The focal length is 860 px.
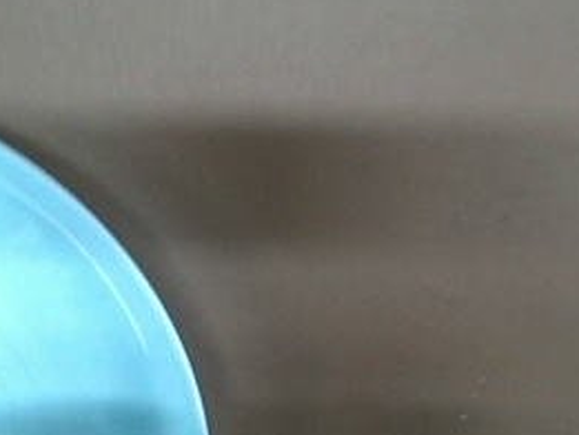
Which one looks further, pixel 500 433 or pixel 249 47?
pixel 500 433

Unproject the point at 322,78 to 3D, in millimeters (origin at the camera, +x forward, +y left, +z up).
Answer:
(195, -8, 32)

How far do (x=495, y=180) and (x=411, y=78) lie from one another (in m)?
0.031

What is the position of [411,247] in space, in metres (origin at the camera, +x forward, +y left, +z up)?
(0.204, -0.029, -0.007)

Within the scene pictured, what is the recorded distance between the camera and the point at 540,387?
0.212 meters

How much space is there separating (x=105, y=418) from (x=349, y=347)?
0.201 ft

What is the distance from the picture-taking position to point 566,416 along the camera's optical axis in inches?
8.42

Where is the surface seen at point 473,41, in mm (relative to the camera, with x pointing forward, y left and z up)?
(195, -42, 40)

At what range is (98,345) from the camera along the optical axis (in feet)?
0.670

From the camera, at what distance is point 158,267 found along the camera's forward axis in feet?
0.666

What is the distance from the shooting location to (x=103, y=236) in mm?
199

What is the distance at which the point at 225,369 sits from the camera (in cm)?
20.8

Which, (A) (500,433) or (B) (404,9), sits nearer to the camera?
(B) (404,9)

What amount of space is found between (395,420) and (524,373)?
3.3 centimetres

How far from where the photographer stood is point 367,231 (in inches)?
7.98

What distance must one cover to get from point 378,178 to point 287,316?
0.039 meters

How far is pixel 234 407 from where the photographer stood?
21.1 cm

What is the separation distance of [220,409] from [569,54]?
118mm

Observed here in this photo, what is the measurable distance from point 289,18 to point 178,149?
0.128 ft

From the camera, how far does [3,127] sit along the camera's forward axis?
195 mm
